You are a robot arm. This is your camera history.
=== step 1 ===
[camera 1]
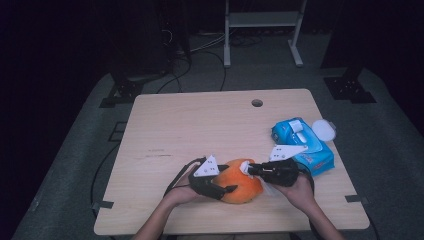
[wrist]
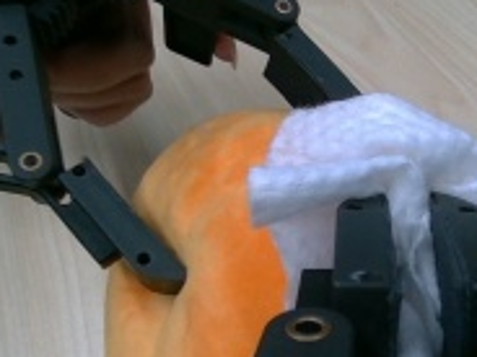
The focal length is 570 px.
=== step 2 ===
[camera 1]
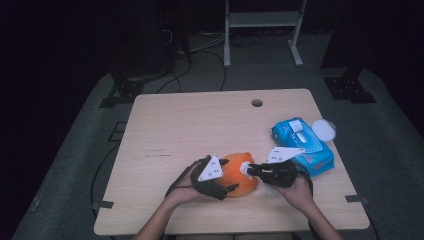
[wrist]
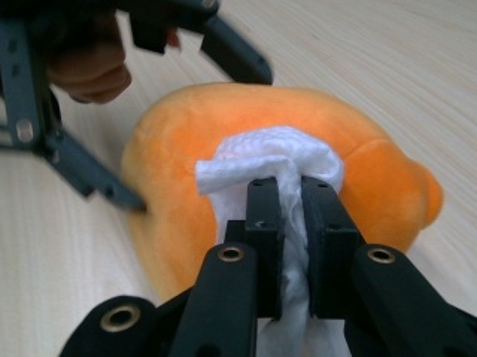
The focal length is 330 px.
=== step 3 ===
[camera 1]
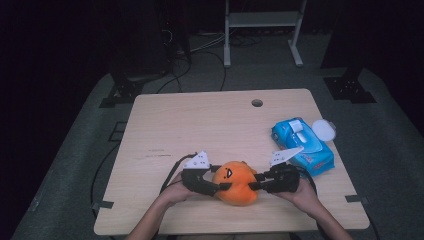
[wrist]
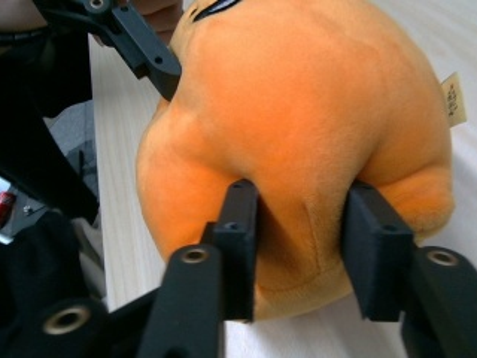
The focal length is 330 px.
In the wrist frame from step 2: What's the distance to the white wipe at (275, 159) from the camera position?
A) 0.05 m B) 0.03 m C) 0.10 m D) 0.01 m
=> C
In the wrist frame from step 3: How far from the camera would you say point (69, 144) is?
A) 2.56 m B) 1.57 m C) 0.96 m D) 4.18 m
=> B
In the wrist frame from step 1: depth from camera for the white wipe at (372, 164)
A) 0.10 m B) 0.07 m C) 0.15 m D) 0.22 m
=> A
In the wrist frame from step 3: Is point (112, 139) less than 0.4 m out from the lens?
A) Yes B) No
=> A
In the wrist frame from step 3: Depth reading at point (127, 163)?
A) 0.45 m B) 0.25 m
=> B
